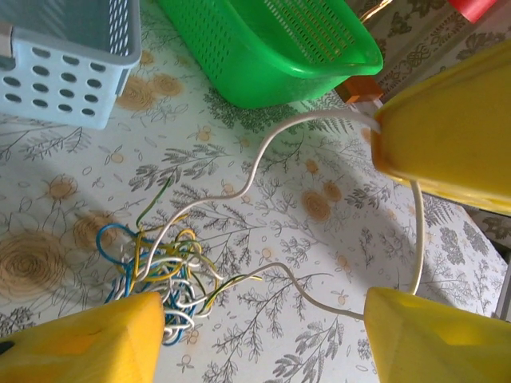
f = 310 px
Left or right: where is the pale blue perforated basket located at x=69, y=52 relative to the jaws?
left

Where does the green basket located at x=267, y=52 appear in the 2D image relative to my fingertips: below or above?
above

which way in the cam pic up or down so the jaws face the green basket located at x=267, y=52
up

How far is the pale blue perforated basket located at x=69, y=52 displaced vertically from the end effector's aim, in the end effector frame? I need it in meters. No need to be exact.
up by 0.07

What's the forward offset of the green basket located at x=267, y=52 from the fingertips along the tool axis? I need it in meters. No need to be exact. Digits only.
0.22

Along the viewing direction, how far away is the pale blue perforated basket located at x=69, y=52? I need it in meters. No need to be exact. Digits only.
0.17

